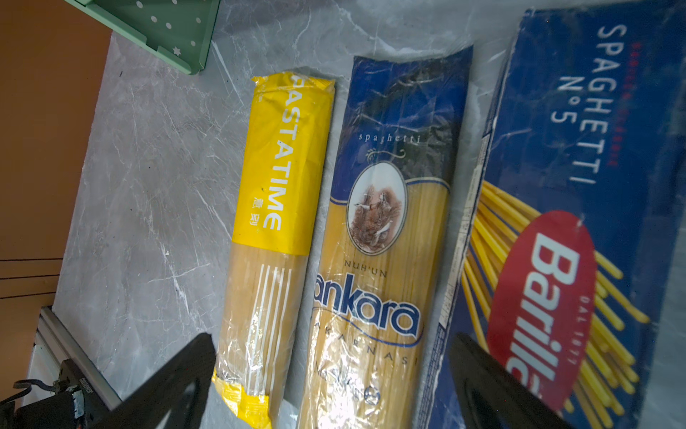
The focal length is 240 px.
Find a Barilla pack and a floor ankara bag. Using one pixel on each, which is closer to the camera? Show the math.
Barilla pack: at (576, 186), depth ≈ 10.0 cm
Floor ankara bag: at (379, 260), depth ≈ 14.8 cm
Comparison: 10.0 < 14.8
Closer to the camera: Barilla pack
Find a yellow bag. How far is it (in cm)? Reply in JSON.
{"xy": [283, 167], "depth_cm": 19.6}
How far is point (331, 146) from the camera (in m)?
0.210
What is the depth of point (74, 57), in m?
0.517
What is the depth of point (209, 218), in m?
0.280
